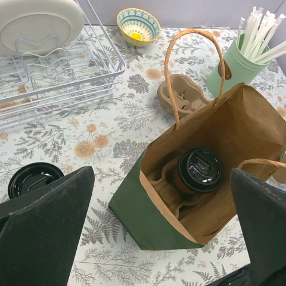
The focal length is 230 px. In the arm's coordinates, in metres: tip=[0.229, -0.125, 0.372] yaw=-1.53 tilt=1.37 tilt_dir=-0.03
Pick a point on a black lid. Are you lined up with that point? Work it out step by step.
Black lid: at (33, 177)
Where the gripper would land if lowered vertically: (102, 235)
Offset right in the picture ≈ -0.136 m
Offset up in the picture ≈ 0.089 m
Picture right, in the arm's axes = (cos(yaw), sin(yaw)) = (cos(-1.53), sin(-1.53)) = (0.041, -0.999)
Picture up, in the arm's axes = (-sin(yaw), cos(yaw)) = (0.999, 0.041)
Move = offset right × picture right + offset up × picture up = -0.136 × (0.041, -0.999) + 0.089 × (0.999, 0.041) = (0.083, 0.140) m
New position = tip + move = (0.229, -0.125) + (0.083, 0.140) = (0.312, 0.015) m
Distance to move = √(0.083² + 0.140²) = 0.163 m
Lined up (within 0.02 m)? 0.163 ≥ 0.02, so no
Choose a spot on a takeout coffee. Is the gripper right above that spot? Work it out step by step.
Takeout coffee: at (199, 170)
Where the gripper would land if lowered vertically: (102, 235)
Offset right in the picture ≈ 0.143 m
Offset up in the picture ≈ 0.101 m
Picture right, in the arm's axes = (cos(yaw), sin(yaw)) = (cos(-1.53), sin(-1.53)) = (0.041, -0.999)
Picture up, in the arm's axes = (-sin(yaw), cos(yaw)) = (0.999, 0.041)
Move = offset right × picture right + offset up × picture up = 0.143 × (0.041, -0.999) + 0.101 × (0.999, 0.041) = (0.107, -0.139) m
New position = tip + move = (0.229, -0.125) + (0.107, -0.139) = (0.336, -0.264) m
Distance to move = √(0.107² + (-0.139)²) = 0.175 m
Lined up (within 0.02 m)? 0.175 ≥ 0.02, so no
